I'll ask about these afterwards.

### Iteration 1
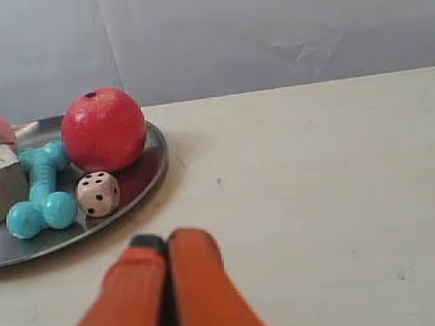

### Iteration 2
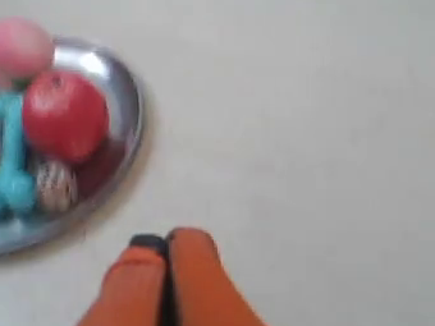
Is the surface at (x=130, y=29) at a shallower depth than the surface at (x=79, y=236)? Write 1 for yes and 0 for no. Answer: 0
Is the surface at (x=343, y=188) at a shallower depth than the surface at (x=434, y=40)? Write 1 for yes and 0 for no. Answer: 1
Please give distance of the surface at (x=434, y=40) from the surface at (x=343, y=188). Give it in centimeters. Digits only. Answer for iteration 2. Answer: 20.5
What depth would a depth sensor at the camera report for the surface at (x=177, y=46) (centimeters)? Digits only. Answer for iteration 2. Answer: 67.9
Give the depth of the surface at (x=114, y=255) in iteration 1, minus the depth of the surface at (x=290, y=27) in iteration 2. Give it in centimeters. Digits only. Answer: -19.3
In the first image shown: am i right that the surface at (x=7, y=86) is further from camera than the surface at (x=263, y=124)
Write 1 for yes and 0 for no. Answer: 1
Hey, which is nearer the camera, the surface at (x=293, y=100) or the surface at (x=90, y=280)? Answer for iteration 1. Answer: surface at (x=90, y=280)
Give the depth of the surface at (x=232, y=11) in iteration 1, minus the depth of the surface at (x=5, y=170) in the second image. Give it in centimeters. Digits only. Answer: 20.6
